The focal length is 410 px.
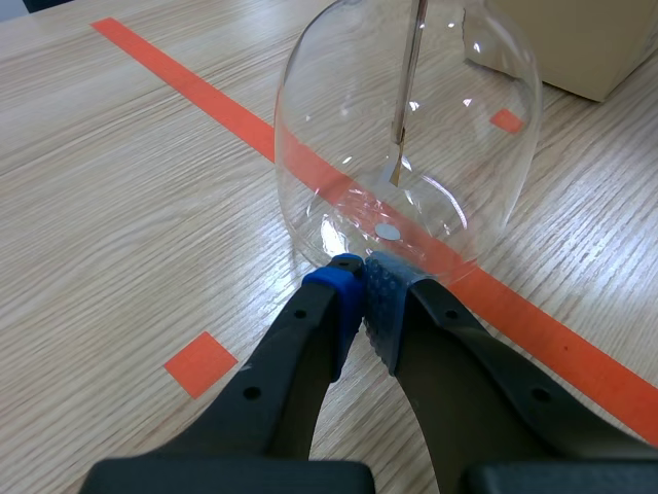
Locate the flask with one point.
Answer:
[411,135]

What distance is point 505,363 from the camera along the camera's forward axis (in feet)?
0.238

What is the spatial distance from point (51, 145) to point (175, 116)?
0.073 metres

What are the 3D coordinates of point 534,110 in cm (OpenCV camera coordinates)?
(12.1, -8.7, 24.0)

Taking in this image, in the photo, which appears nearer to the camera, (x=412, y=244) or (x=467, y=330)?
(x=467, y=330)

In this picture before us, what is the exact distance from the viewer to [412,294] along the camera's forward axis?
0.098 metres

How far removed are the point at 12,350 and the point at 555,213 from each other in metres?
0.242

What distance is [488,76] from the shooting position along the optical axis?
0.874 feet

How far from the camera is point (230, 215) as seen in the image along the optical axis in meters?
0.197

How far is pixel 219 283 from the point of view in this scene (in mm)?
173

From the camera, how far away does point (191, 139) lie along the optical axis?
0.235 meters

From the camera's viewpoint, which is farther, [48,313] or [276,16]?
[276,16]

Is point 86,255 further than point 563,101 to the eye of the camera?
No

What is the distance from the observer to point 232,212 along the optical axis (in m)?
0.198

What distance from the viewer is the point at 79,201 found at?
0.206 m

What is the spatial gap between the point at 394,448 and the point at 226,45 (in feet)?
0.983

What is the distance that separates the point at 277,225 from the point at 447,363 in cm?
12.5

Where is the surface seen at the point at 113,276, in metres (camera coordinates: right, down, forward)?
(-0.096, 0.009, 0.177)
